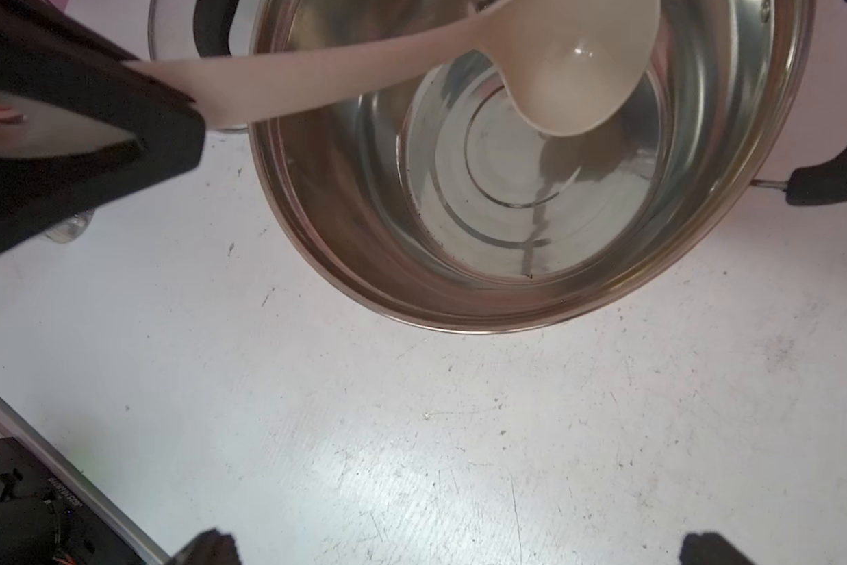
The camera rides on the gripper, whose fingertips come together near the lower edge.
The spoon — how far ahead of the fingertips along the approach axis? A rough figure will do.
0.22 metres
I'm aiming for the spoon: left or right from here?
Right
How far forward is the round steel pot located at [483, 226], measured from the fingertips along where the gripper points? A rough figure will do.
0.26 metres
